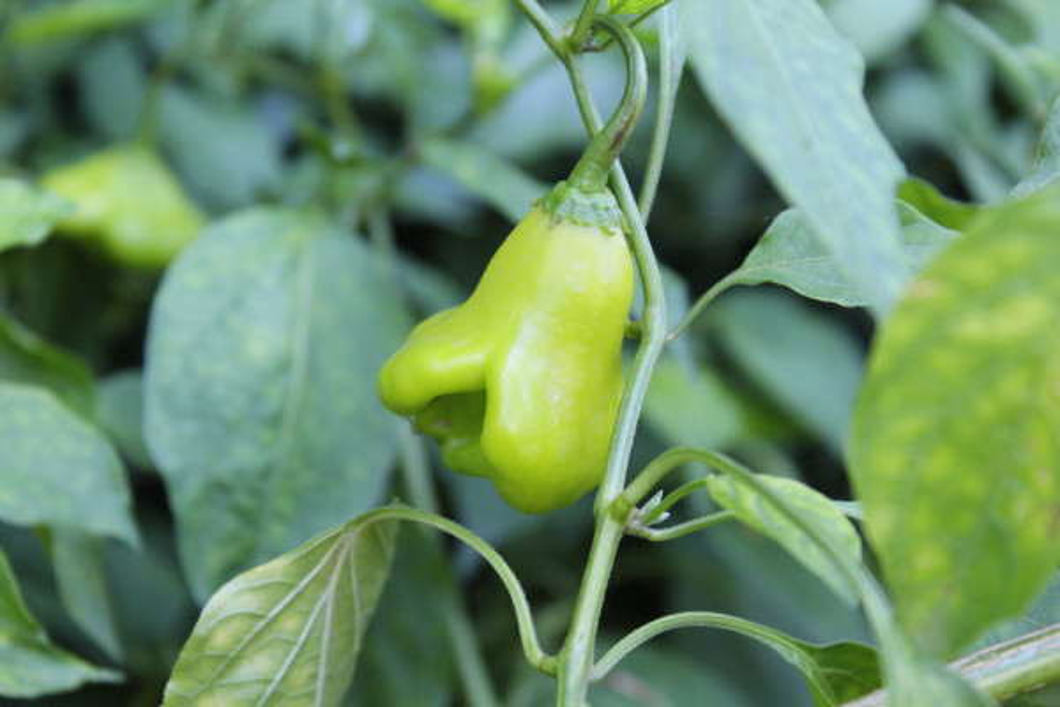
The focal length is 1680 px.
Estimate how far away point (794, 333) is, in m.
0.584
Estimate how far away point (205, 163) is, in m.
0.576
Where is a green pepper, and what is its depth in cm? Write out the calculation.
Pixel: (534, 338)
Edge pixels: (484, 476), (636, 45)
Size in pixels = √((636 − 484)² + (476 − 45)²) = 457 px
Real size ≈ 7.8 cm
Distance from the camera = focal length × real size / size in pixels = 1680 × 7.8 / 457 = 28.7 cm
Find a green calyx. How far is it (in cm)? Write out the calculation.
Pixel: (603, 147)
Edge pixels: (580, 225), (635, 39)
Size in pixels = √((635 − 580)² + (225 − 39)²) = 194 px
Real size ≈ 3.3 cm
Distance from the camera = focal length × real size / size in pixels = 1680 × 3.3 / 194 = 28.6 cm
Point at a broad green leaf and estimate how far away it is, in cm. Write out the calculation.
Pixel: (269, 386)
Edge pixels: (241, 570), (294, 212)
Size in pixels = √((294 − 241)² + (570 − 212)²) = 362 px
Real size ≈ 9.1 cm
Distance from the camera = focal length × real size / size in pixels = 1680 × 9.1 / 362 = 42.2 cm
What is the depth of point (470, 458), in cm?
29.5
